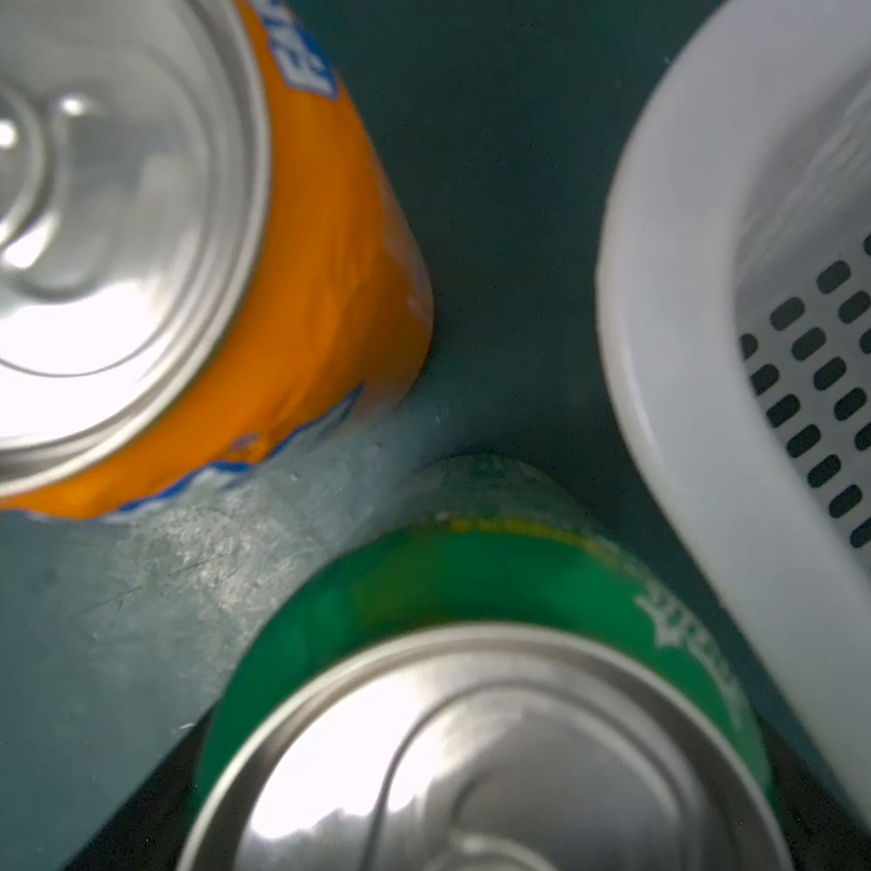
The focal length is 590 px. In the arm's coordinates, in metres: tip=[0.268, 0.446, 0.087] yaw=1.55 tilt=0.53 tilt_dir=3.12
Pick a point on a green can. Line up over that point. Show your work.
Green can: pixel (484, 690)
Spot straight below the gripper: (467, 594)
Gap right in the image ~ 0.001 m
Gap up in the image ~ 0.020 m, ignoring height (the point only appears below the landing spot because of the viewpoint)
Image right, in the arm's axes = (cos(yaw), sin(yaw)) = (cos(1.55), sin(1.55)) = (0.021, 1.000)
Image up, in the arm's axes = (-sin(yaw), cos(yaw)) = (-1.000, 0.021)
Move = gap right * image right + gap up * image up = 0.001 * (0.021, 1.000) + 0.020 * (-1.000, 0.021) = (-0.020, 0.001) m
New position = tip + move = (0.268, 0.446) + (-0.020, 0.001) = (0.248, 0.447) m
Distance to move = sqrt((-0.020)**2 + 0.001**2) = 0.02002 m
Lined up before moving (within 0.02 m)? 0.02002 >= 0.02, so no
